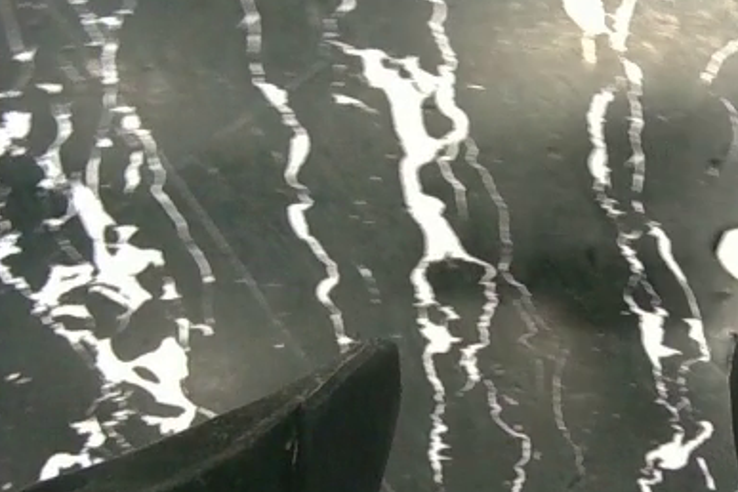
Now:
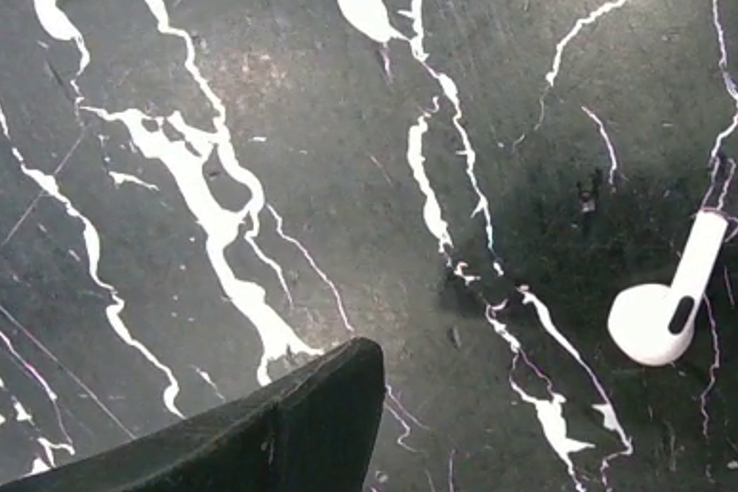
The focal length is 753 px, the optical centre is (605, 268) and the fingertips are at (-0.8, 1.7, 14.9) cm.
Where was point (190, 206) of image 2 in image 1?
[398, 130]
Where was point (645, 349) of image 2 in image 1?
out of view
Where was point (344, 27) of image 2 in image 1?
[564, 18]
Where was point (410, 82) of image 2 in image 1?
[604, 64]
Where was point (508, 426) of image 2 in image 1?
[615, 332]
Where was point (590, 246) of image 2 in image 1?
[710, 198]
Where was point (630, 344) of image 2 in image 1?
[734, 267]
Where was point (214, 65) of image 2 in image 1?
[456, 28]
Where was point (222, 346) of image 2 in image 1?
[388, 247]
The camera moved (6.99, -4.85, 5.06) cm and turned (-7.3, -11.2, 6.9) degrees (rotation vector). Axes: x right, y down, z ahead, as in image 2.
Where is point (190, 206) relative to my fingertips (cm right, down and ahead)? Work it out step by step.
Match in image 1: (398, 130)
Lens distortion: small
With the camera's turn undone = (398, 130) rotated by (7.3, 11.2, -6.9) degrees = (526, 52)
Shift in x = 526 − 190 = 336 px
Pixels from centre = 526 − 605 = -79 px
Depth = (focal length × move right − pixels from centre × move ahead) / shift = (753 × 6.99 − (-79) × 5.06) / 336 = (5263.47 − (-399.74)) / 336 = 5663.21 / 336 = 16.9 cm
Right of the camera = (x − centre x) × depth / focal length = (190 − 605) × 16.9 / 753 = -9.3 cm
Down from the camera = (y − centre y) × depth / focal length = (206 − 268) × 16.9 / 753 = -1.4 cm
From the fingertips = (right, down, depth) − fingertips = (-9.3, -1.4, 16.9) − (-0.8, 1.7, 14.9) = (-8.5, -3.1, 2.0) cm
Is that point where the fingertips would close? no
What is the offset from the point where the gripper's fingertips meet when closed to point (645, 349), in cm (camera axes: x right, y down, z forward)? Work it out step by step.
Match in image 1: out of view, so can't triangulate
Depth by eye ≈ 14.6 cm
Right of the camera = (x − centre x) × depth / focal length = (645 − 605) × 14.6 / 753 = 0.8 cm
Down from the camera = (y − centre y) × depth / focal length = (349 − 268) × 14.6 / 753 = 1.6 cm
From the fingertips = (right, down, depth) − fingertips = (0.8, 1.6, 14.6) − (-0.8, 1.7, 14.9) = (1.6, -0.1, -0.3) cm
Is that point where the fingertips would close? yes
